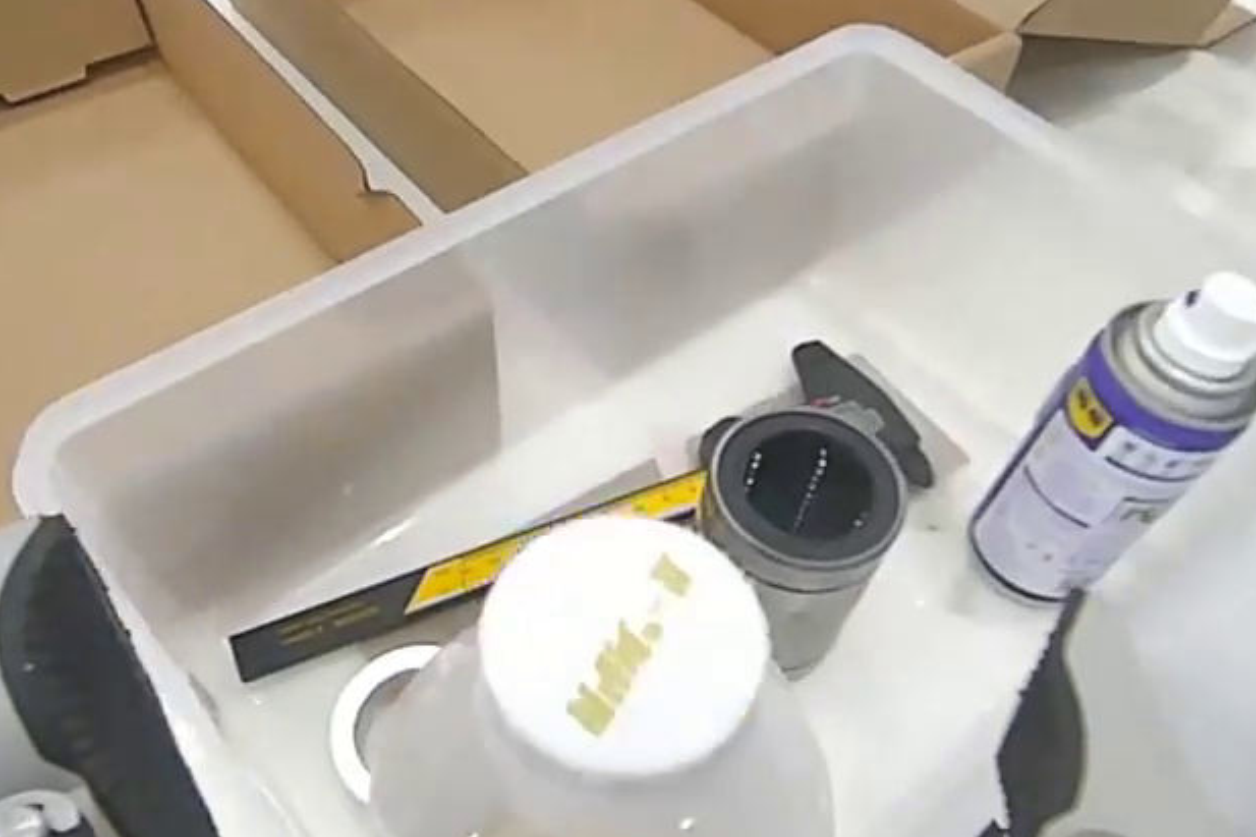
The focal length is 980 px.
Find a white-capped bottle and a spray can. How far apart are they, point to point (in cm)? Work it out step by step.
White-capped bottle: at (619, 778), depth ≈ 9.0 cm
Spray can: at (1118, 442), depth ≈ 25.1 cm
Gap in the image plane ≈ 14.1 cm
Depth gap = 25.1 - 9.0 = 16.1 cm
Distance = √(gap in the image plane² + depth gap²) = √(14.1² + 16.1²) = 21.4 cm
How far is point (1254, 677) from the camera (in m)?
1.135
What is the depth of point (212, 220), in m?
0.401
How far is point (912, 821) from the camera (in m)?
0.277
